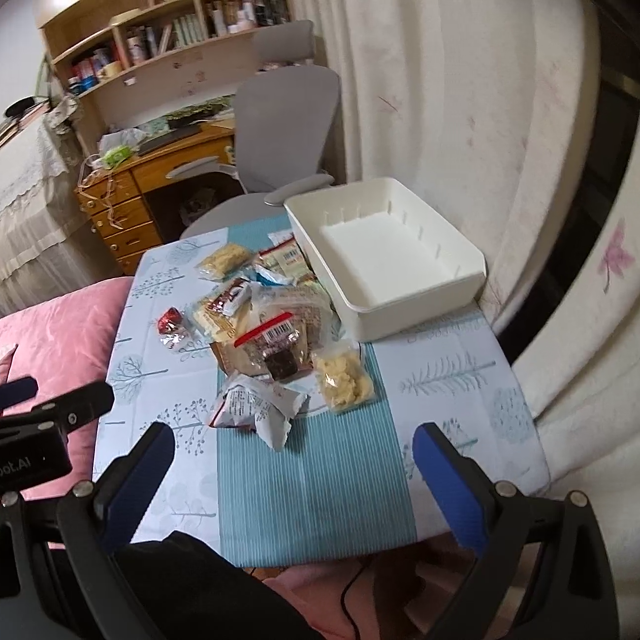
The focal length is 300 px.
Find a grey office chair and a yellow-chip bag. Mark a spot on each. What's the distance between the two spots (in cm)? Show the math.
Grey office chair: at (283, 123), depth ≈ 81.3 cm
Yellow-chip bag: at (342, 377), depth ≈ 37.4 cm
Difference in the image plane ≈ 76.3 cm
Depth difference = 81.3 − 37.4 = 43.9 cm
Total distance = √(difference in the image plane² + depth difference²) = √(76.3² + 43.9²) = 88.0 cm
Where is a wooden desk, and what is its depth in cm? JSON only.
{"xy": [135, 192], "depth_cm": 115.4}
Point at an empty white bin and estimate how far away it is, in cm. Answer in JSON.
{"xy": [386, 261], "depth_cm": 52.8}
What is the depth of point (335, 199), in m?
0.57
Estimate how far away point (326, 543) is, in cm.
29.0
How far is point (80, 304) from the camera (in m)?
0.80
